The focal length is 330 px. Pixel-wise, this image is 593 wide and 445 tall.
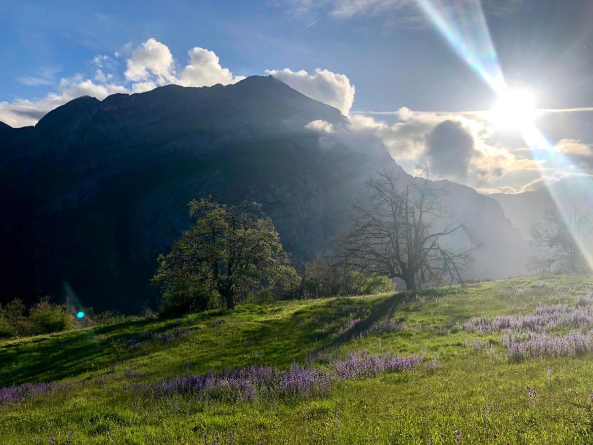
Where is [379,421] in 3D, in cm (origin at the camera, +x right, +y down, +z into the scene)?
(138, 331, 556)

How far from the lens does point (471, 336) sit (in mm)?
12922

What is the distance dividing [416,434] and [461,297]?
65.1ft

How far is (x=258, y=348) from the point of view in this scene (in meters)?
16.3

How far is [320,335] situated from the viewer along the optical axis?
1705 cm

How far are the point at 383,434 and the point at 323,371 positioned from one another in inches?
197

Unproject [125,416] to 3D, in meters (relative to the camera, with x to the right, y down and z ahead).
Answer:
(-3.96, 4.48, 7.72)

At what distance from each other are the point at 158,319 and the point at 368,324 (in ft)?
65.1

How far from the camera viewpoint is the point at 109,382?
1301 cm

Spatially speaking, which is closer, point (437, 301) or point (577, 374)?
point (577, 374)

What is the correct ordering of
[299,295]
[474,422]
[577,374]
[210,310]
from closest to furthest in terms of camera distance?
[474,422] < [577,374] < [210,310] < [299,295]

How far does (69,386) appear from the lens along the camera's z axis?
1295 cm

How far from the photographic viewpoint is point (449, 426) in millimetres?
4891

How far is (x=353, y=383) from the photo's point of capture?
8508 millimetres

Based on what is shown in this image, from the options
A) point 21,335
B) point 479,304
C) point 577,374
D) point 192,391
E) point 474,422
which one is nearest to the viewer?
point 474,422

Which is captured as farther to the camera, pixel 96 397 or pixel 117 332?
pixel 117 332

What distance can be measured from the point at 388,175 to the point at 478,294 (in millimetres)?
12501

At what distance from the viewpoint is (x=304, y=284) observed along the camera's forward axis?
58844 mm

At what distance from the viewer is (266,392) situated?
845 centimetres

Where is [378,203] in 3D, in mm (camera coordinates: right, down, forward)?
(7800, -1757, 31625)

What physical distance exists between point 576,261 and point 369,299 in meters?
51.1

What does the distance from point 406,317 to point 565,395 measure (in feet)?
44.0
